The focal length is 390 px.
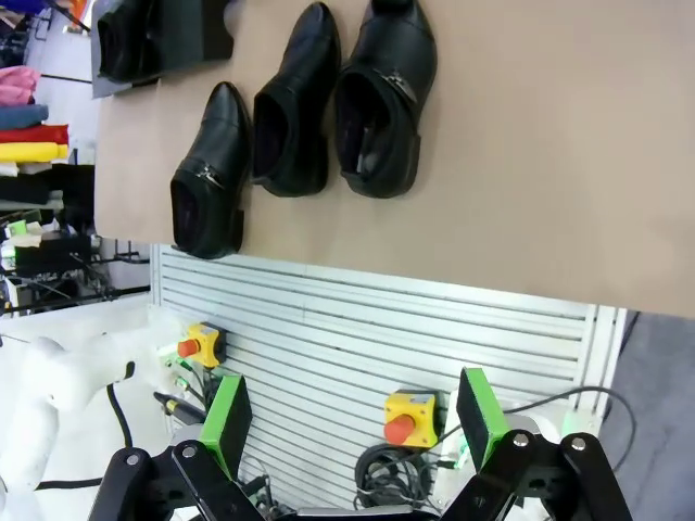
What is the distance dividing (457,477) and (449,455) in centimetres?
3.9

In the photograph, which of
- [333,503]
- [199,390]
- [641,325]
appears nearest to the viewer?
[333,503]

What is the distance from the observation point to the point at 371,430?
0.68m

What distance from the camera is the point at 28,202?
138.3 centimetres

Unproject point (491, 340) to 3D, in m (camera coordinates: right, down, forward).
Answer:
(0.213, 0.105, 0.552)

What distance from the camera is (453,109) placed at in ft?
1.35

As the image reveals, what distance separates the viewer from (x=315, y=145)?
472mm

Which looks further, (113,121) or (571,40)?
(113,121)

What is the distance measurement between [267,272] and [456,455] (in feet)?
1.56

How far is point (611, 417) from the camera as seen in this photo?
1.07 metres

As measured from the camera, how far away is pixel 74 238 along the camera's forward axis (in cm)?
253.1

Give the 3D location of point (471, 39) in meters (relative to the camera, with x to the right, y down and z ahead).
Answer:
(0.143, -0.262, 0.385)

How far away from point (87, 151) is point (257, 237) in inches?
118.41

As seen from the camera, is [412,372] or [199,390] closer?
[412,372]

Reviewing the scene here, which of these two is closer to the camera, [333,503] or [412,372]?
[412,372]

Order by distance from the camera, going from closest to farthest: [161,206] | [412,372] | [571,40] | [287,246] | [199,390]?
[571,40] → [287,246] → [412,372] → [161,206] → [199,390]

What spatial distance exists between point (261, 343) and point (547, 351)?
54.5 centimetres

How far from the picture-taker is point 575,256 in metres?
0.36

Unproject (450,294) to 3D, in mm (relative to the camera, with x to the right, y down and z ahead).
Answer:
(155, 39, 578)

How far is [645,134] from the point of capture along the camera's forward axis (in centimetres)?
30.6

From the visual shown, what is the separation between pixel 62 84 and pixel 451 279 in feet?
14.45

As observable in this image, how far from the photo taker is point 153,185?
2.347ft

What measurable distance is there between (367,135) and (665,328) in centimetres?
114.9
